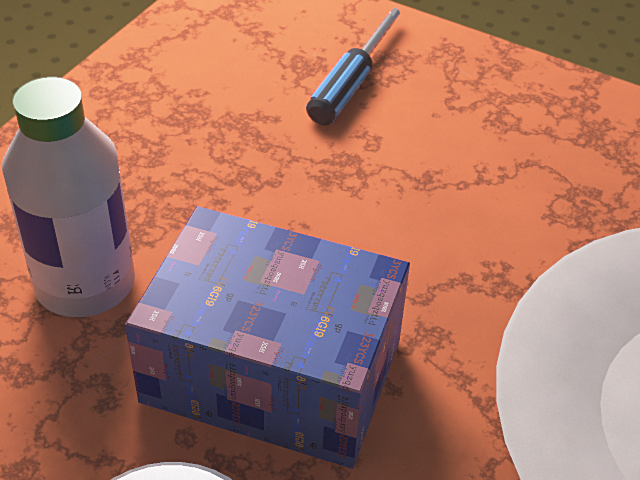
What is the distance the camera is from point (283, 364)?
0.446 metres

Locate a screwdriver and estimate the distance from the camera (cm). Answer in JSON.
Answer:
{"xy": [346, 77], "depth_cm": 65.2}

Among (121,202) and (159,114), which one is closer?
(121,202)

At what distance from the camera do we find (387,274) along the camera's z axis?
1.586 ft

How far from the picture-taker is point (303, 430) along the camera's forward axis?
1.549ft

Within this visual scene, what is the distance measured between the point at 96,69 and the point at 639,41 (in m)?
1.503

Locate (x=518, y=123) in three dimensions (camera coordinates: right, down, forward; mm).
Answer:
(125, -73, 657)

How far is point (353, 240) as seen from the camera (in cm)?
58.3

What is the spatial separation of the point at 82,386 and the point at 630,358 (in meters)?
0.274

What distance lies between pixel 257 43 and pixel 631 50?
1.398 metres

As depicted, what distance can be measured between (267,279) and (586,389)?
0.167m

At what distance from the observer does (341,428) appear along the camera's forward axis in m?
0.461

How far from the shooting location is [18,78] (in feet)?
6.003

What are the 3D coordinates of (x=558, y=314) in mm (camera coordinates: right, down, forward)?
(122, 38, 531)

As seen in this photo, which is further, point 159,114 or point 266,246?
point 159,114

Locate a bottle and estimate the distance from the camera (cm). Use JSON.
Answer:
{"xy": [67, 202], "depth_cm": 48.0}

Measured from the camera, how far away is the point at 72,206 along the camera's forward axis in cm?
48.3

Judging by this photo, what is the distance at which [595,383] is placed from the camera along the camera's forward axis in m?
0.513
